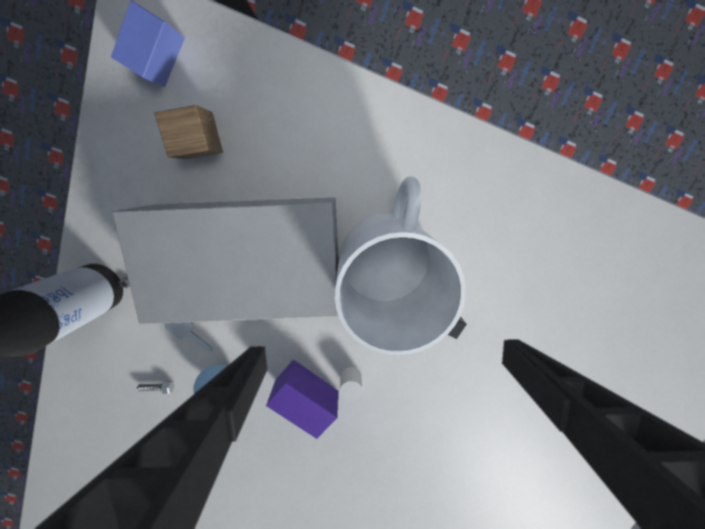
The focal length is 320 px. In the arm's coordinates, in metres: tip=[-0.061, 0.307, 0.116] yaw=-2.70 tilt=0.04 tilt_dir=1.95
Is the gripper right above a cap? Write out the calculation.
Cap: pixel (351, 384)
Going straight down, the gripper lands at: (363, 247)
Gap right in the picture ≈ -0.017 m
Gap up in the picture ≈ -0.140 m
Picture right, in the arm's axes = (cos(yaw), sin(yaw)) = (cos(-2.70), sin(-2.70)) = (-0.904, -0.427)
Picture up, in the arm's axes = (-sin(yaw), cos(yaw)) = (0.427, -0.904)
Move = gap right × picture right + gap up × picture up = -0.017 × (-0.904, -0.427) + (-0.140) × (0.427, -0.904) = (-0.044, 0.134) m
Goal = tip + move = (-0.061, 0.307) + (-0.044, 0.134) = (-0.105, 0.441) m
Length of the move = √((-0.044)² + 0.134²) = 0.141 m
Lined up (within 0.02 m)? 0.141 ≥ 0.02, so no
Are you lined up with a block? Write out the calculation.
Block: pixel (304, 400)
Going straight down, the gripper lands at: (363, 247)
Gap right in the picture ≈ -0.063 m
Gap up in the picture ≈ -0.145 m
Picture right, in the arm's axes = (cos(yaw), sin(yaw)) = (cos(-2.70), sin(-2.70)) = (-0.904, -0.427)
Picture up, in the arm's axes = (-sin(yaw), cos(yaw)) = (0.427, -0.904)
Move = gap right × picture right + gap up × picture up = -0.063 × (-0.904, -0.427) + (-0.145) × (0.427, -0.904) = (-0.005, 0.158) m
Goal = tip + move = (-0.061, 0.307) + (-0.005, 0.158) = (-0.066, 0.465) m
Length of the move = √((-0.005)² + 0.158²) = 0.158 m
Lined up (within 0.02 m)? 0.158 ≥ 0.02, so no
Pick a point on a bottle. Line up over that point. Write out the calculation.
Bottle: pixel (55, 308)
Going straight down, the gripper lands at: (363, 247)
Gap right in the picture ≈ -0.248 m
Gap up in the picture ≈ -0.026 m
Picture right, in the arm's axes = (cos(yaw), sin(yaw)) = (cos(-2.70), sin(-2.70)) = (-0.904, -0.427)
Picture up, in the arm's axes = (-sin(yaw), cos(yaw)) = (0.427, -0.904)
Move = gap right × picture right + gap up × picture up = -0.248 × (-0.904, -0.427) + (-0.026) × (0.427, -0.904) = (0.213, 0.129) m
Goal = tip + move = (-0.061, 0.307) + (0.213, 0.129) = (0.152, 0.436) m
Length of the move = √(0.213² + 0.129²) = 0.249 m
Lined up already (within 0.02 m)? 0.249 ≥ 0.02, so no
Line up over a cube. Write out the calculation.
Cube: pixel (188, 132)
Going straight down, the gripper lands at: (363, 247)
Gap right in the picture ≈ -0.141 m
Gap up in the picture ≈ 0.105 m
Picture right, in the arm's axes = (cos(yaw), sin(yaw)) = (cos(-2.70), sin(-2.70)) = (-0.904, -0.427)
Picture up, in the arm's axes = (-sin(yaw), cos(yaw)) = (0.427, -0.904)
Move = gap right × picture right + gap up × picture up = -0.141 × (-0.904, -0.427) + 0.105 × (0.427, -0.904) = (0.172, -0.035) m
Goal = tip + move = (-0.061, 0.307) + (0.172, -0.035) = (0.111, 0.272) m
Length of the move = √(0.172² + (-0.035)²) = 0.176 m
Lined up already (within 0.02 m)? 0.176 ≥ 0.02, so no
